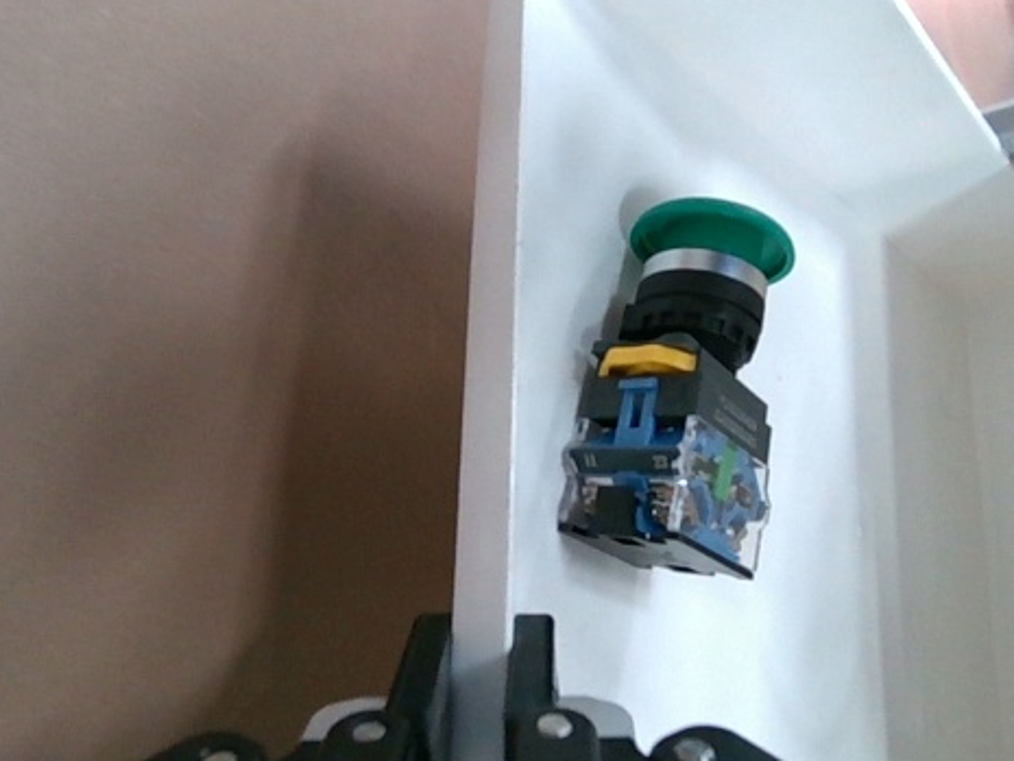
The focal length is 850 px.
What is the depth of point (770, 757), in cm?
10.9
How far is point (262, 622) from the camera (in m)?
0.21
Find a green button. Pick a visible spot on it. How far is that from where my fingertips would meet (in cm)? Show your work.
Where the fingertips would meet: at (483, 664), depth ≈ 16.4 cm
Green button: at (731, 227), depth ≈ 21.1 cm
Forward = object depth − fingertip depth = 21.1 − 16.4 = 4.7 cm
Right of the fingertips ≈ 5.9 cm
Down from the fingertips ≈ -9.2 cm
Straight-line distance = √(forward² + right² + down²) = √(4.7² + 5.9² + (-9.2)²) = 11.9 cm
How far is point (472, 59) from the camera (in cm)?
29.3
